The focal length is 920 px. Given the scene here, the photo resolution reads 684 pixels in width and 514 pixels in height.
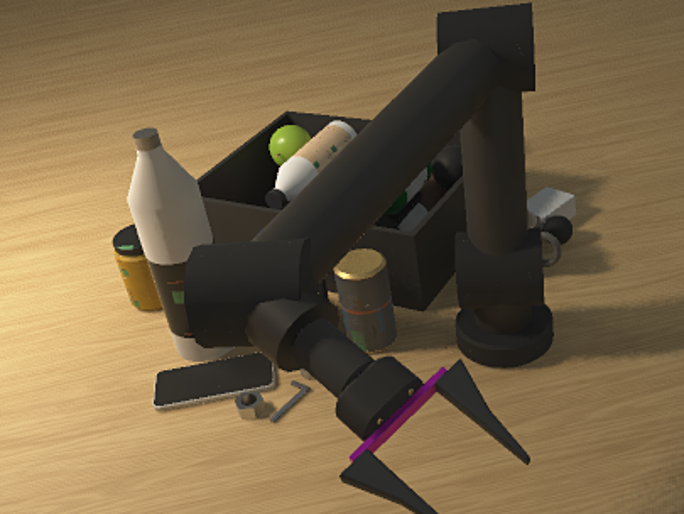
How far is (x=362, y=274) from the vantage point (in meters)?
1.12

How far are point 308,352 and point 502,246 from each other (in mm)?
387

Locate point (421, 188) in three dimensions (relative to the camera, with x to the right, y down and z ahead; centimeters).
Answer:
(12.0, -10.3, 140.7)

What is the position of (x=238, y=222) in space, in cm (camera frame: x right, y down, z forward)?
(-14.9, -5.0, 134.3)

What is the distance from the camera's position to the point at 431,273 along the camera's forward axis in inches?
49.03

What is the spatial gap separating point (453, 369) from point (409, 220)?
64.7cm

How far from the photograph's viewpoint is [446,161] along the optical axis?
1.37 m

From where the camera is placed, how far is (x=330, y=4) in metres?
2.46

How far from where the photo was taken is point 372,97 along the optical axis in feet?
6.21

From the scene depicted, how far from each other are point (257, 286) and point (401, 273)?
18.92 inches

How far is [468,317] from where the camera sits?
3.810 ft

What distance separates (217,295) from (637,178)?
89.9cm

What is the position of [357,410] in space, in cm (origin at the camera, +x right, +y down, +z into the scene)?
(1.2, 11.8, 71.2)

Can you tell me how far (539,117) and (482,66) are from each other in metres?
0.76

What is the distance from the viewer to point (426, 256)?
122.3cm

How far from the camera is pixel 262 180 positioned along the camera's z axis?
60.97 inches

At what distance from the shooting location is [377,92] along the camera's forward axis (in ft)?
6.27
